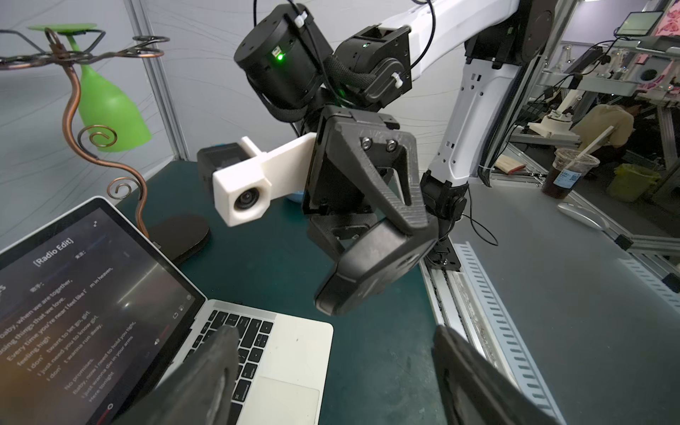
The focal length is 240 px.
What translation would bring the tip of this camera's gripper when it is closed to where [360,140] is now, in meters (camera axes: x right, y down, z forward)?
(0.014, -0.087, 0.049)

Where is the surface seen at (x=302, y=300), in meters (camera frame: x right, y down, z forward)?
(-0.059, 0.153, 0.414)

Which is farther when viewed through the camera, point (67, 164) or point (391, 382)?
point (67, 164)

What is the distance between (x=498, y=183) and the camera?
0.804 meters

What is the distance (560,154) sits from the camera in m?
0.700

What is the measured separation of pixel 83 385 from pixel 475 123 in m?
0.599

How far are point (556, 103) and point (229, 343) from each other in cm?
153.1

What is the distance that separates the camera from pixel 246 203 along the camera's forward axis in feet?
0.504

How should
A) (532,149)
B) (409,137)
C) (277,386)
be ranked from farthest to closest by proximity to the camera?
(532,149) > (277,386) > (409,137)

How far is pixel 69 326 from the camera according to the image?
247 millimetres

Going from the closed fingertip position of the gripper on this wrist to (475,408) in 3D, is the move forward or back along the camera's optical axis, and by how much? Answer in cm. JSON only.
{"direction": "back", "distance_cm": 2.6}

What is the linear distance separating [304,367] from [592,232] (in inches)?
31.37

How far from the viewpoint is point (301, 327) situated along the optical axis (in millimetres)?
369

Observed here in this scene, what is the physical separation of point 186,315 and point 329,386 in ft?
0.763

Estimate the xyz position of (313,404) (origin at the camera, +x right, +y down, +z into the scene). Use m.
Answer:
(-0.028, 0.232, 0.295)

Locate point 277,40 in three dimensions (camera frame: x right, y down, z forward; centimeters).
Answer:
(-4.3, -11.4, 17.4)

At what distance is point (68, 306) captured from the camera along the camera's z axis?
250mm

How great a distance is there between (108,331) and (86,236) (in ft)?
0.348

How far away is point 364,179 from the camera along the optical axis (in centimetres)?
13.2

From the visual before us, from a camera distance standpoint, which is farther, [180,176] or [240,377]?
[180,176]

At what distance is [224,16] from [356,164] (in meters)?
0.726

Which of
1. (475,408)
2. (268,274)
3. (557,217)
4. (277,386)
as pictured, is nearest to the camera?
(475,408)

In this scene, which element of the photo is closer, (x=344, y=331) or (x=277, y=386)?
(x=277, y=386)

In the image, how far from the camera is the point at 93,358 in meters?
0.257

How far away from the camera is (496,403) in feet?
0.199

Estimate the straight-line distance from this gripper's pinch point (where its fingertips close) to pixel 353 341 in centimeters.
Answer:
30.6

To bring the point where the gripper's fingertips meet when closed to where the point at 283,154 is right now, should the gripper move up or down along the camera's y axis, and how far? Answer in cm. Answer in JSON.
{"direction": "up", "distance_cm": 8.3}
